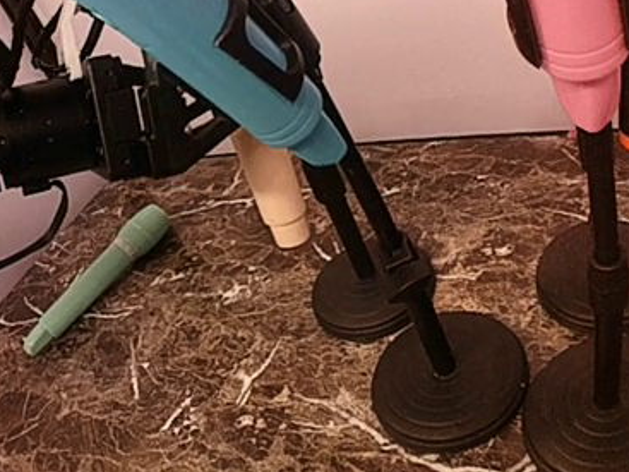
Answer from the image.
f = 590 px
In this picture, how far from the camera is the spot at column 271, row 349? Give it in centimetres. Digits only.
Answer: 50.1
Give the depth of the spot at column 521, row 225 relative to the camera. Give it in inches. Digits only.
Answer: 19.8
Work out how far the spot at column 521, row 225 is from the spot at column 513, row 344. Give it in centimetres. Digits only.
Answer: 14.2
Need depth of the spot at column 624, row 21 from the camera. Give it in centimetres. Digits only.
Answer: 13.6
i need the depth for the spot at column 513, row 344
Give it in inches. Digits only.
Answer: 15.6
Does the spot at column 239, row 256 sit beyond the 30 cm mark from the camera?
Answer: yes
